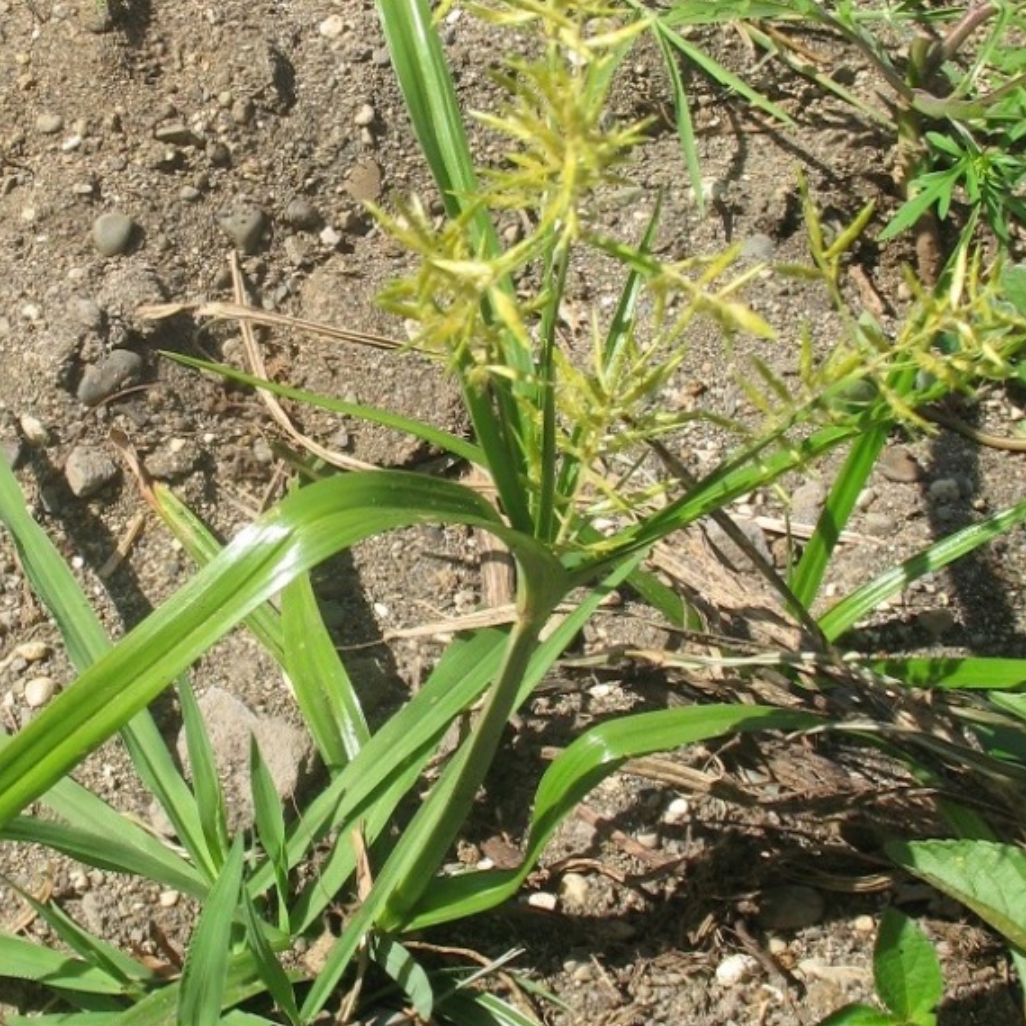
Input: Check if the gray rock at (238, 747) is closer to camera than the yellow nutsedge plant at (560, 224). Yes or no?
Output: No.
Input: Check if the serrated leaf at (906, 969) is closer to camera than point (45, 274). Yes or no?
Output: Yes.
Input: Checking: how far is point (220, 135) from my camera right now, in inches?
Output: 24.4 inches.
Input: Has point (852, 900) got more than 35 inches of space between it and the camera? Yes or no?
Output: No.
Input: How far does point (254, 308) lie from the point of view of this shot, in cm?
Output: 61.9 centimetres.
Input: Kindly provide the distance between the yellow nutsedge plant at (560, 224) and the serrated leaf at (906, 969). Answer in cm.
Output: 23.3 centimetres.
